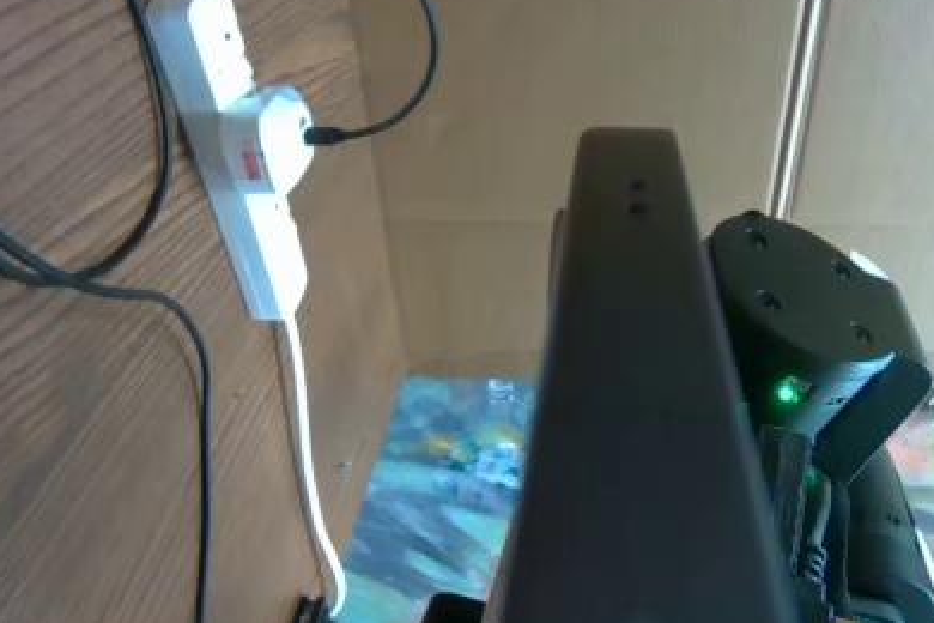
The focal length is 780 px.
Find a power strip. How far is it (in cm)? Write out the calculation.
Location: (245, 121)
Edge pixels: (198, 164), (311, 123)
Size in the image = sqrt((311 - 198)^2 + (164 - 123)^2) = 120 px
Actual size: about 6.8 cm
Distance from the camera = focal length * actual size / size in the image = 780 * 6.8 / 120 = 44.2 cm
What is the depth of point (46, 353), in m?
0.329
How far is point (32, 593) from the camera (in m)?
0.322
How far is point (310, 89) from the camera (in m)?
0.627
